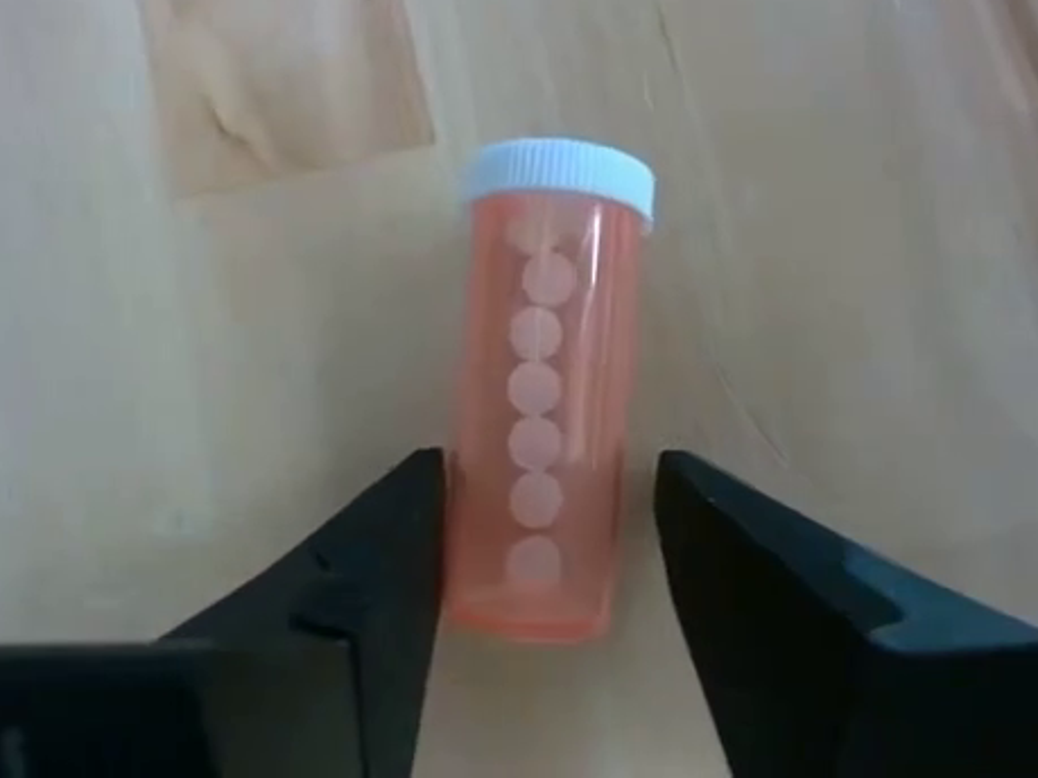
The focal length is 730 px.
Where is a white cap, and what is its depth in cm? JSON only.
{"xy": [571, 166], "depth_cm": 9.2}
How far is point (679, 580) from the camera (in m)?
0.10
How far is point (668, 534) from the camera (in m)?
0.10
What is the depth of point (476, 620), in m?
0.09
